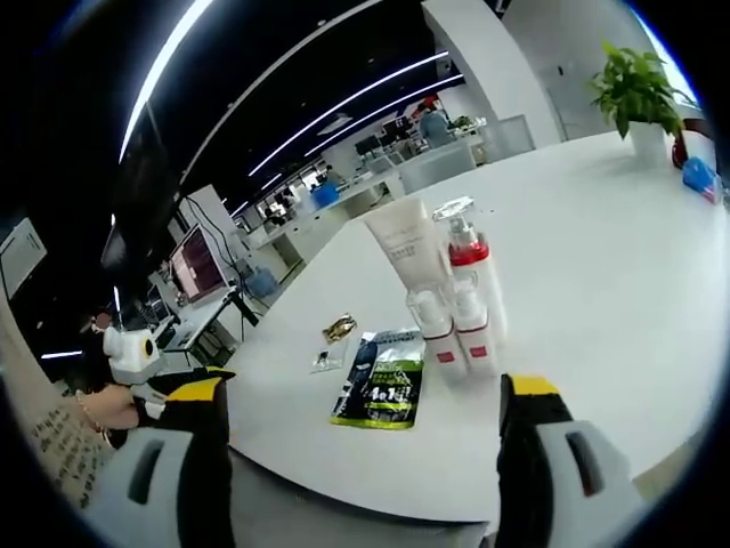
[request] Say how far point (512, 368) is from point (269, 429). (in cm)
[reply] Around 33.8 centimeters.
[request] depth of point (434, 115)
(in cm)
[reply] Close to 314.4 centimeters.
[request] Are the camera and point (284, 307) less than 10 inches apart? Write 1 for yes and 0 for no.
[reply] 0
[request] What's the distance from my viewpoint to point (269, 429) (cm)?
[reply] Around 28.7 centimeters.
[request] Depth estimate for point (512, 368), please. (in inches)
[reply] Roughly 7.8 inches from the viewpoint.
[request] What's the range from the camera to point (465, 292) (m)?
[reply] I'd say 0.169 meters.
